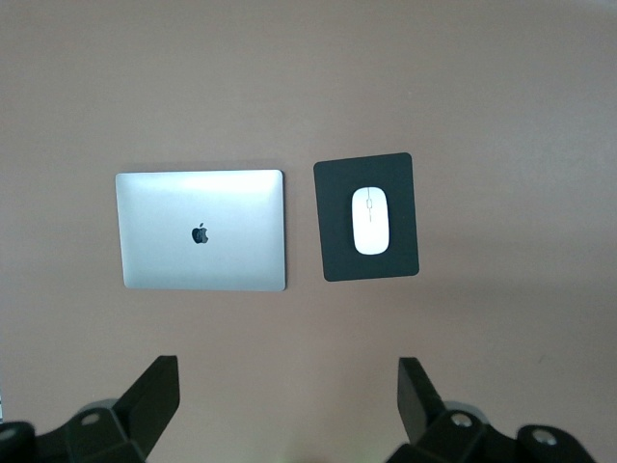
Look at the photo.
Work out how much farther pixel (319,367) lies from the camera than pixel (429,420) does.
a) 92 cm b) 56 cm
b
Could you check if pixel (198,289) is closer to the camera than 100 cm?
a) No b) Yes
b
Answer this for the image: pixel (274,14) closer to the camera than pixel (414,413)?
a) No b) Yes
a
